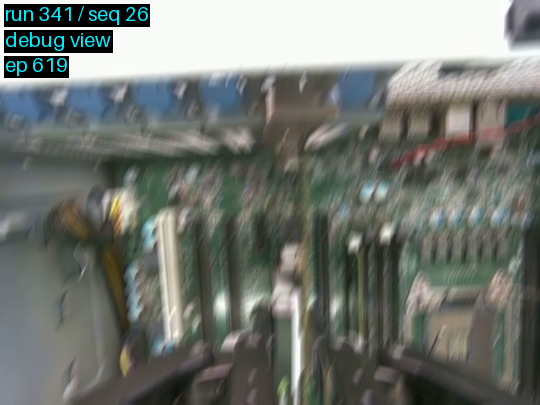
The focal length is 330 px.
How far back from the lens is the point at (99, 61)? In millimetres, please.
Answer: 71
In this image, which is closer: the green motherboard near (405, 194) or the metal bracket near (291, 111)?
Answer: metal bracket
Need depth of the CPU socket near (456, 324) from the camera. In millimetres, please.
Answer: 231
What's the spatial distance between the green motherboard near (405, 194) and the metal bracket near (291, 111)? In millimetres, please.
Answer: 149
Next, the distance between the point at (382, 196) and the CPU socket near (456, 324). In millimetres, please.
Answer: 106
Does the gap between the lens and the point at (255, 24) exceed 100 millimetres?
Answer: no
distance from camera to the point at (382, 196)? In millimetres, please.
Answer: 220
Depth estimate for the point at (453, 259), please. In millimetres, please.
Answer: 223
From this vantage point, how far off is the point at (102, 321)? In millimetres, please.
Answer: 210
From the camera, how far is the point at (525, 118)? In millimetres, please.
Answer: 214
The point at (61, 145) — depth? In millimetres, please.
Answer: 133
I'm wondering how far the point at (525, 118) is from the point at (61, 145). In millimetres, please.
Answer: 266
